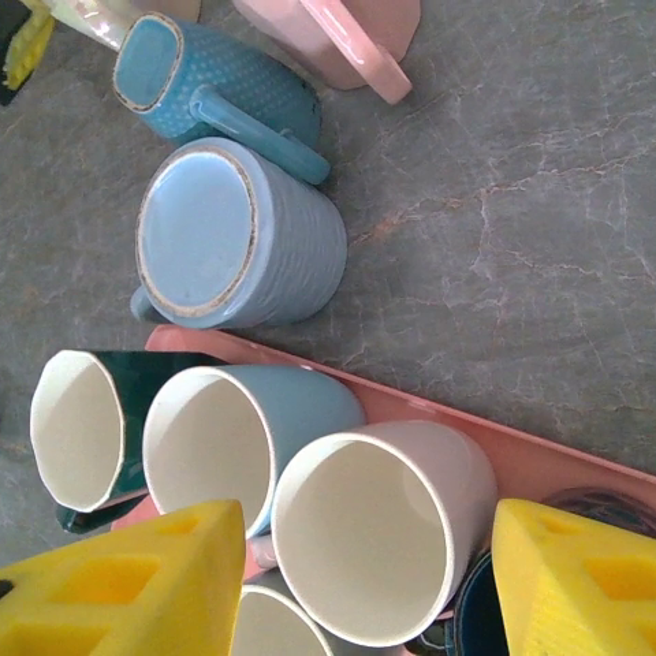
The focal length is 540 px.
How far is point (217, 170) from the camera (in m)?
0.276
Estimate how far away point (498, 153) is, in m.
0.292
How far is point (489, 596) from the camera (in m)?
0.221
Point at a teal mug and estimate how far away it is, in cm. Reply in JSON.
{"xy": [219, 82], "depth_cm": 28.1}
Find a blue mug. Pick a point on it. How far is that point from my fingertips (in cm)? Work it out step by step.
Where the fingertips would meet: pixel (369, 524), depth ~ 9.3 cm
Blue mug: pixel (233, 233), depth ~ 27.1 cm
Ahead = object depth - fingertip depth = 27.1 - 9.3 = 17.8 cm
Right of the fingertips ~ -6.9 cm
Down from the fingertips ~ -8.1 cm
Straight-line distance = sqrt(ahead**2 + right**2 + down**2) = sqrt(17.8**2 + (-6.9)**2 + (-8.1)**2) = 20.7 cm
